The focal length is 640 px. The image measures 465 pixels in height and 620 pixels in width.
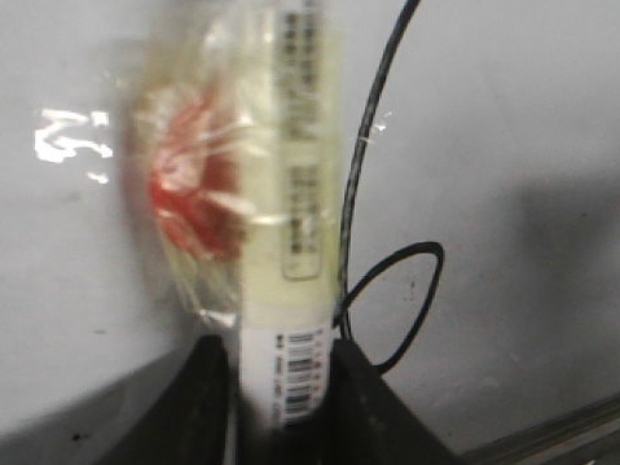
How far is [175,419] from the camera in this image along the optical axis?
9.3 centimetres

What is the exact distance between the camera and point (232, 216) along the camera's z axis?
0.098m

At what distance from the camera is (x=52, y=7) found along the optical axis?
9.1cm

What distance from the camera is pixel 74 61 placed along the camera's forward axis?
0.095m

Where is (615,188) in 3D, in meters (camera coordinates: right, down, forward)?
(0.091, -0.013, 0.197)

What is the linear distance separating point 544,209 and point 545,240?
10mm

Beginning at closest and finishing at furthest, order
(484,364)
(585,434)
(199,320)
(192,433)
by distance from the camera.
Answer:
(192,433), (199,320), (484,364), (585,434)

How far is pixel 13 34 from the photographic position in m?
0.089

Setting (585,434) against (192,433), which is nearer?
(192,433)

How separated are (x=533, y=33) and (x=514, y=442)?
12.5cm

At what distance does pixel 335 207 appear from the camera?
0.135 meters

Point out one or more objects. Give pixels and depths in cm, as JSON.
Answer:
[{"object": "pen", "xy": [294, 179], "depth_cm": 9.5}]

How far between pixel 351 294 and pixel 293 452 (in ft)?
0.148

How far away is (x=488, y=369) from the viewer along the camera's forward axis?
0.187 metres

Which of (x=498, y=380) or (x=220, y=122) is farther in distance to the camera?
(x=498, y=380)

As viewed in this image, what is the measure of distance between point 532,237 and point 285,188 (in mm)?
107

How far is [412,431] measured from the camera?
85mm

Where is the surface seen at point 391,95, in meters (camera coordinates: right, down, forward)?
(0.017, -0.029, 0.134)
